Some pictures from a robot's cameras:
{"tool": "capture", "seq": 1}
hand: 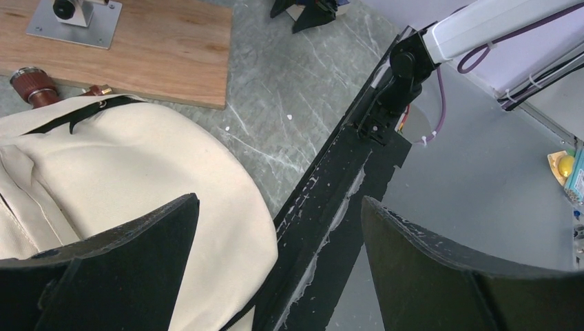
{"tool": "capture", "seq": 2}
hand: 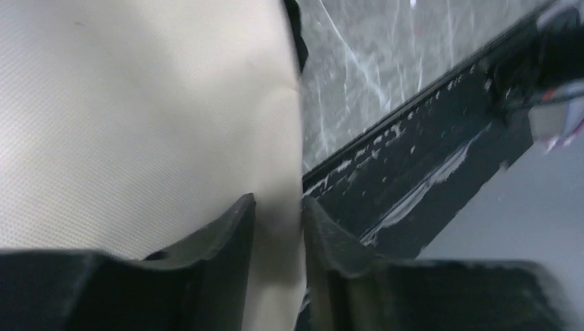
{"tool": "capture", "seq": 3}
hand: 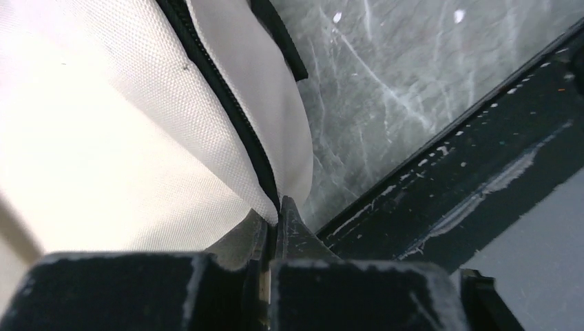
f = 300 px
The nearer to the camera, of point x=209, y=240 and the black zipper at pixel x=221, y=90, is the black zipper at pixel x=221, y=90.
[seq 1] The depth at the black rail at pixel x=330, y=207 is 17 in.
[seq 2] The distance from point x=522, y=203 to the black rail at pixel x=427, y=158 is 7 in.
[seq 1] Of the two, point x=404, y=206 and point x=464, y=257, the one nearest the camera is point x=464, y=257.
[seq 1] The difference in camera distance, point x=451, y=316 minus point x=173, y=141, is -11 in.
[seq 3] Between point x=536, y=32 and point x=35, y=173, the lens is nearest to point x=35, y=173.
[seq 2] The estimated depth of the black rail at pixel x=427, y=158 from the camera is 11 in.
